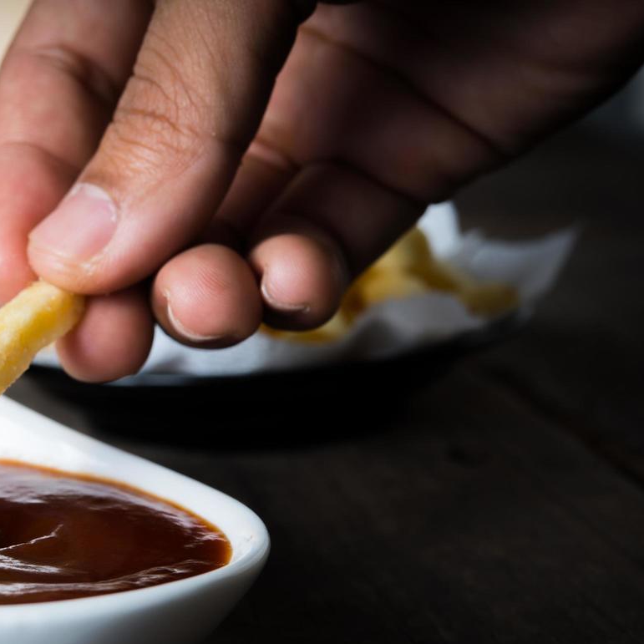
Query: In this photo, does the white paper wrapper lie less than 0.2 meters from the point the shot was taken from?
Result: nope
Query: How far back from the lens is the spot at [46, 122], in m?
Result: 0.391 meters
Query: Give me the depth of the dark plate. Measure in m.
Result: 0.389 meters
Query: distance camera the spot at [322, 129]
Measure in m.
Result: 0.432 meters
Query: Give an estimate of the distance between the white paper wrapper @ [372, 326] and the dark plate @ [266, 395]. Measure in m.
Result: 0.028 meters
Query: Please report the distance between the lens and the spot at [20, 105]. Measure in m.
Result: 0.394 meters
